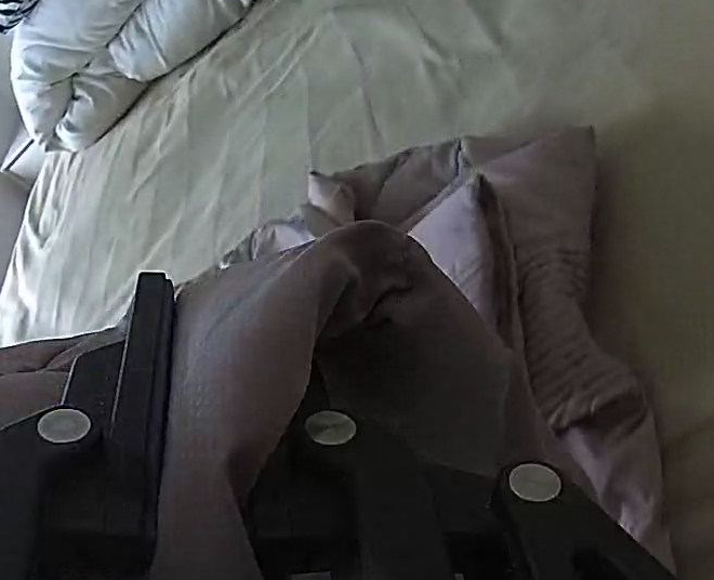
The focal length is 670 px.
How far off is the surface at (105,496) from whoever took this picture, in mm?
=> The surface at (105,496) sits about 75 mm away.
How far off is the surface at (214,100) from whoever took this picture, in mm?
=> The surface at (214,100) sits about 869 mm away.
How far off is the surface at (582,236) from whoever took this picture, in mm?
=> The surface at (582,236) sits about 361 mm away.
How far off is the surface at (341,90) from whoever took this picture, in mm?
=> The surface at (341,90) sits about 668 mm away.
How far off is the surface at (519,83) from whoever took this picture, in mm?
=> The surface at (519,83) sits about 493 mm away.
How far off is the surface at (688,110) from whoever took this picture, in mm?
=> The surface at (688,110) sits about 374 mm away.
